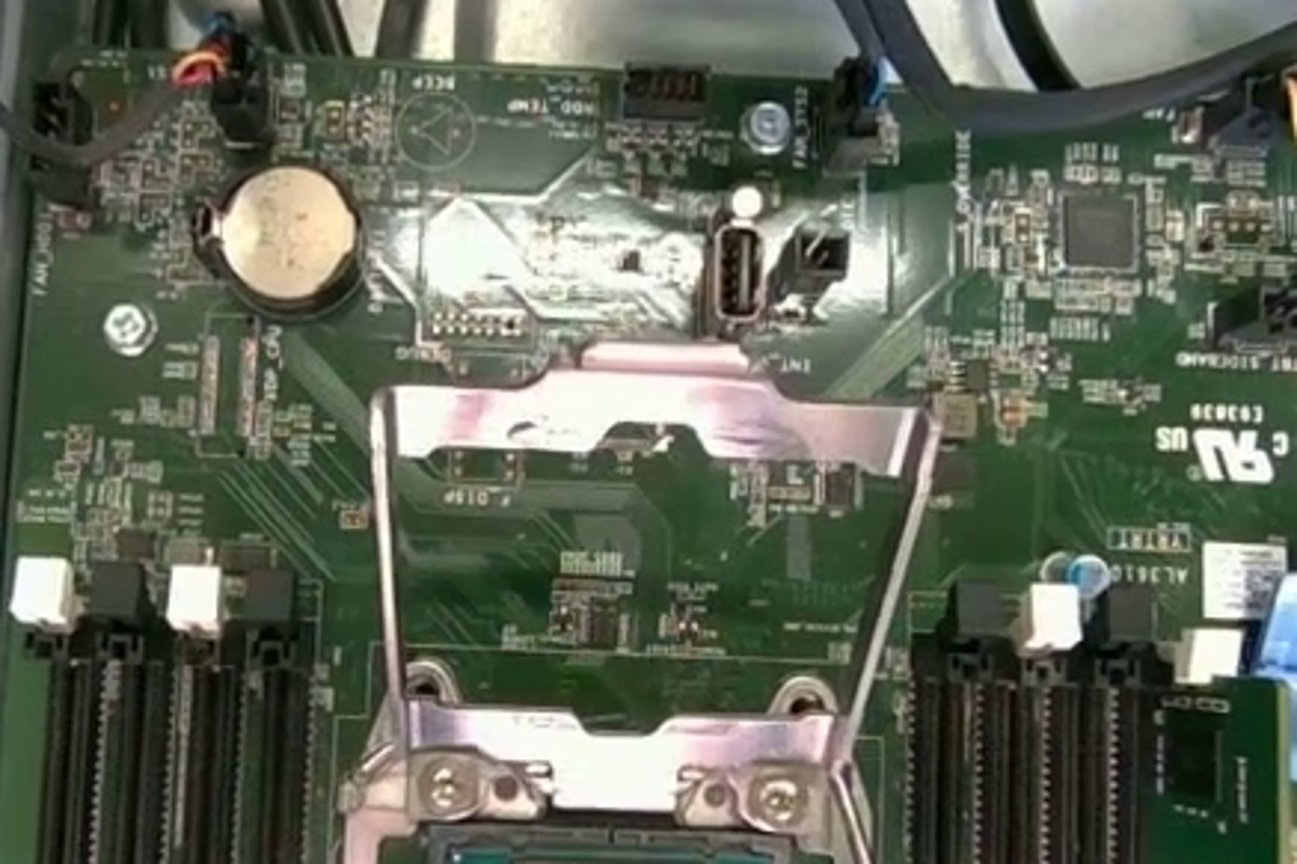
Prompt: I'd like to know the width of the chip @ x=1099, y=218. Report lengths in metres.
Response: 0.012 m

